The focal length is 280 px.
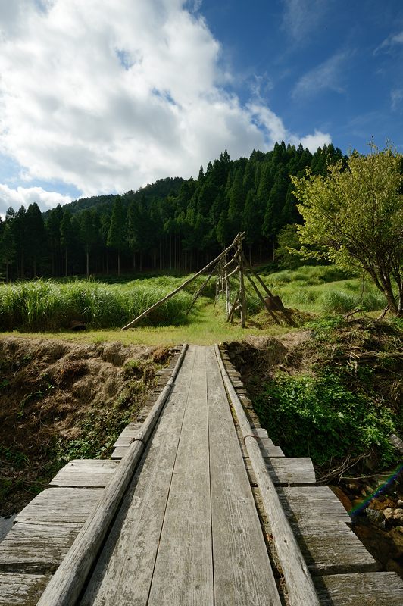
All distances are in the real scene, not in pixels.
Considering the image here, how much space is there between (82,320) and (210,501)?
871 cm

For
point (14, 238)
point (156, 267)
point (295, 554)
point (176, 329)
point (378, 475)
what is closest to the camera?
point (295, 554)

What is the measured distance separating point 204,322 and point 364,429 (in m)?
6.38

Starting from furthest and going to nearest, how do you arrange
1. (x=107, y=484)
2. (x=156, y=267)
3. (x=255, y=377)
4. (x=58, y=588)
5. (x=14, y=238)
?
(x=156, y=267), (x=14, y=238), (x=255, y=377), (x=107, y=484), (x=58, y=588)

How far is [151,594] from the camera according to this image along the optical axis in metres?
1.40

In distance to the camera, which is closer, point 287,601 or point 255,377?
point 287,601

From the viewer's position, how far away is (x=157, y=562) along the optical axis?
158cm

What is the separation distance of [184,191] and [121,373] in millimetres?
56735

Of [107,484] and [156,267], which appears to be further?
[156,267]

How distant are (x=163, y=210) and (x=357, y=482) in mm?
57328

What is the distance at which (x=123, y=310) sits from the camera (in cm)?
1025

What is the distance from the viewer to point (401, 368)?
22.0 feet

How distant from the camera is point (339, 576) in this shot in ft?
4.94

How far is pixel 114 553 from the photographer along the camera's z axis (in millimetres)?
1634

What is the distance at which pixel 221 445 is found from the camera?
9.47ft

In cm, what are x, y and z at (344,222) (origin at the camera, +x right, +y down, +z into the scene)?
(504, -285, 981)

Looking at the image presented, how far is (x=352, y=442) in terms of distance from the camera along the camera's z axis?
5406 millimetres

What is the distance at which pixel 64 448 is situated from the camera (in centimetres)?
532

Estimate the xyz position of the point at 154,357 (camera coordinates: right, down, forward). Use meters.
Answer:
(-1.13, 1.31, 6.61)

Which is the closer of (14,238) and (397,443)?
(397,443)

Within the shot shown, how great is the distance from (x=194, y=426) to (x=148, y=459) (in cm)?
83

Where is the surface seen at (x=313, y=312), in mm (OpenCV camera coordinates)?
(5095, 429, 12602)

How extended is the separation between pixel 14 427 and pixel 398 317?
11.4m
